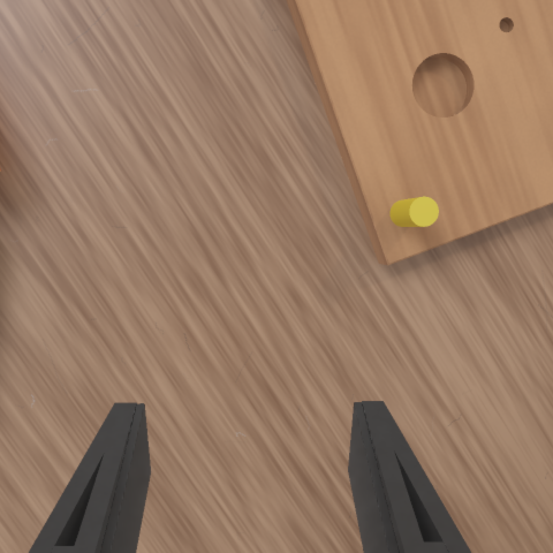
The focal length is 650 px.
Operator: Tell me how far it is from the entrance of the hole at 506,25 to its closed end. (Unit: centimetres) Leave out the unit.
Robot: 0.3
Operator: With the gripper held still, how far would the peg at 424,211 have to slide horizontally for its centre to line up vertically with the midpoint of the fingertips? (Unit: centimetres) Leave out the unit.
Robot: 6.4
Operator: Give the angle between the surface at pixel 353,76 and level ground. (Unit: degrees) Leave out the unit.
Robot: 0
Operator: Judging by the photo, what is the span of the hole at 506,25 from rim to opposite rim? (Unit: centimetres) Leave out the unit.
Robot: 0.4
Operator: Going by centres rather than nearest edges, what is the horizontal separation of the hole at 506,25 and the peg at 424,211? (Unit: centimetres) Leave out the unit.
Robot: 6.4
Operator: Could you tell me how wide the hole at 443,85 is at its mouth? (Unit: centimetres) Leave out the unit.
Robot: 1.9
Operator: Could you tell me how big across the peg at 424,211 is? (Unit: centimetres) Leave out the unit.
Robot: 0.8
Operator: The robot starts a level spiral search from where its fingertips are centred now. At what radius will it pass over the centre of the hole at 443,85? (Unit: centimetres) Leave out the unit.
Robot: 9.9
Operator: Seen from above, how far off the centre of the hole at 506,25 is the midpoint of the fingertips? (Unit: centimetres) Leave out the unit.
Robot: 12.5
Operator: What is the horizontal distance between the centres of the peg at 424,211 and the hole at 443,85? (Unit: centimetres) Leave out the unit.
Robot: 4.0
